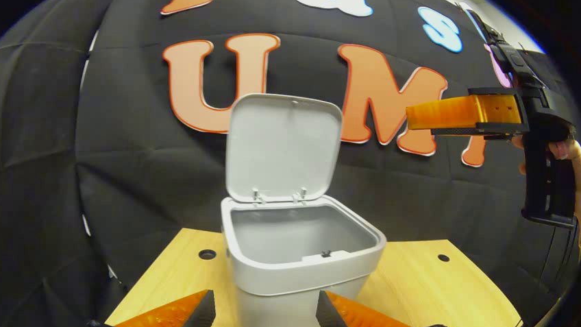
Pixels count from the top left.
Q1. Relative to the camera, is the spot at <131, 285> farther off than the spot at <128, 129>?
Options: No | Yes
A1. Yes

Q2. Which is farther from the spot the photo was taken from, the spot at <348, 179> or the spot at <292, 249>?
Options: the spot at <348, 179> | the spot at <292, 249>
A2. the spot at <348, 179>

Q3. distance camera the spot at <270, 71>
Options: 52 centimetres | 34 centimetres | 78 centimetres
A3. 52 centimetres

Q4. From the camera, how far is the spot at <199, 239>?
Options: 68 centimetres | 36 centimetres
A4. 68 centimetres

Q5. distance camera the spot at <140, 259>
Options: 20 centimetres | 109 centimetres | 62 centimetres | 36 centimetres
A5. 62 centimetres

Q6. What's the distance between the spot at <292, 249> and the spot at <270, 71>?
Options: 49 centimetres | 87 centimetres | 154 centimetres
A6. 49 centimetres

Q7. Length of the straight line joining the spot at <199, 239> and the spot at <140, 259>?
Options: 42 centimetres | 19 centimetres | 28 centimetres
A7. 28 centimetres

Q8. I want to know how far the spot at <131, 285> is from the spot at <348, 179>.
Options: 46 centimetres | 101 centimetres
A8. 101 centimetres

